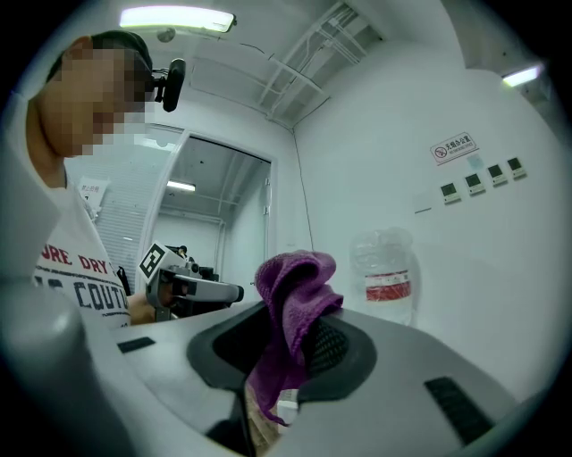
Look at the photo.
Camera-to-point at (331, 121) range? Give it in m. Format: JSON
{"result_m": 1.11}
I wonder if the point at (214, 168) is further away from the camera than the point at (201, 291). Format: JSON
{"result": true}
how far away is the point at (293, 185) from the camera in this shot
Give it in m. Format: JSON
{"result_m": 1.44}
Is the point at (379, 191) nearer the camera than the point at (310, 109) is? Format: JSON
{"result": true}
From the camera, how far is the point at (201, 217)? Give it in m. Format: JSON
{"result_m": 3.93}
